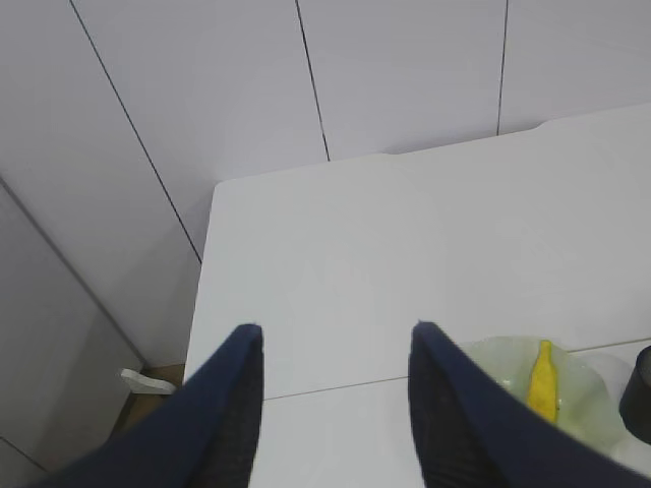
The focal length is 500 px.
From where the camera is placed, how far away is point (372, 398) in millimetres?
736

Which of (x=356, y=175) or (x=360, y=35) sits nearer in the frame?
(x=360, y=35)

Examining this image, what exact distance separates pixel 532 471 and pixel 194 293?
1.492 m

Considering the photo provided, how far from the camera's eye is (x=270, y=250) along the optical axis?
1.010 meters

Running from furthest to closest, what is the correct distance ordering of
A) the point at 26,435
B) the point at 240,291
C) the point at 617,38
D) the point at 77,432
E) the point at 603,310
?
the point at 77,432 → the point at 26,435 → the point at 617,38 → the point at 240,291 → the point at 603,310

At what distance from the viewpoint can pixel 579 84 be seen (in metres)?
1.118

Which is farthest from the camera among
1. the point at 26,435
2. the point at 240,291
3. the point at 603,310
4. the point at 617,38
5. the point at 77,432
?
the point at 77,432

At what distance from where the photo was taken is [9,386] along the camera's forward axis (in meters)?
1.144

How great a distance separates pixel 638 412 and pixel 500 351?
0.170m

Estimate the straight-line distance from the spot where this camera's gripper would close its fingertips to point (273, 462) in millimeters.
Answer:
647

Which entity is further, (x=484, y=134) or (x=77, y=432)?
(x=77, y=432)

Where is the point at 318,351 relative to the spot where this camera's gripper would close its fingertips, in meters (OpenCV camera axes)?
(-0.014, 0.169, 0.692)

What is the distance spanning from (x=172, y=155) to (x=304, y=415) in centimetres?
69.1

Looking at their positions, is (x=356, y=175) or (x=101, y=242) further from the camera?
(x=101, y=242)

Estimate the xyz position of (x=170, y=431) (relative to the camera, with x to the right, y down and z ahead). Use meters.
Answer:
(-0.023, 0.030, 0.075)

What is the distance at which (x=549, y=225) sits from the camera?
93.0 centimetres

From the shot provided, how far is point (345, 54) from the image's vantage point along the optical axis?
1025 mm

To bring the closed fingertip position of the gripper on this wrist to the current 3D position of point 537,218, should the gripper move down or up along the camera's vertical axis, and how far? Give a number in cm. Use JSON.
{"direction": "up", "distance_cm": 5.0}

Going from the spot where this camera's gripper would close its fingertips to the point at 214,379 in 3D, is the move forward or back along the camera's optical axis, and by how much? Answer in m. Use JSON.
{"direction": "back", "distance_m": 0.030}

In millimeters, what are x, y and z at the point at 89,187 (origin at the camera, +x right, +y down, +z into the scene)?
(-564, -95, 1197)

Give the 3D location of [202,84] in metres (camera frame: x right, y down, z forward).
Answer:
(-0.257, -0.297, 1.045)

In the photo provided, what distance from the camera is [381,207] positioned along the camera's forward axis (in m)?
1.049

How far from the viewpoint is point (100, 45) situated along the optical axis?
0.972m

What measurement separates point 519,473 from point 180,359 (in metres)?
1.780

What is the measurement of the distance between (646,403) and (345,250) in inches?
21.04

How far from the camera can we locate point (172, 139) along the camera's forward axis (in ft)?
3.700

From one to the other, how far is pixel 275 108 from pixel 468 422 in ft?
3.500
